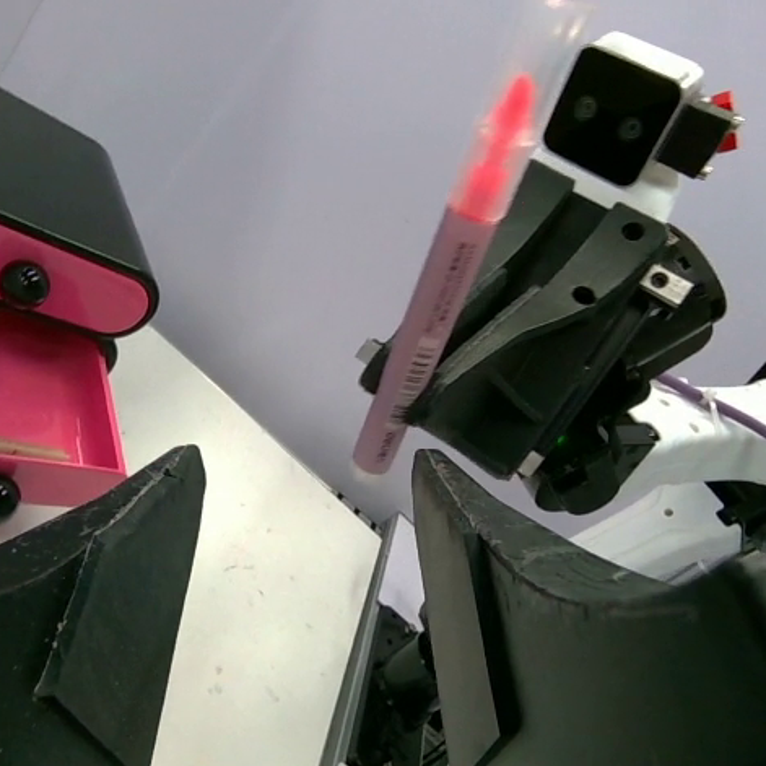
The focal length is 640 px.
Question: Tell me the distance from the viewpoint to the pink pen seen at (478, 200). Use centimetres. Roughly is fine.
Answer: 12 cm.

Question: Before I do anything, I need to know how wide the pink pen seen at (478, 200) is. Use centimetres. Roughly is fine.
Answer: About 1 cm.

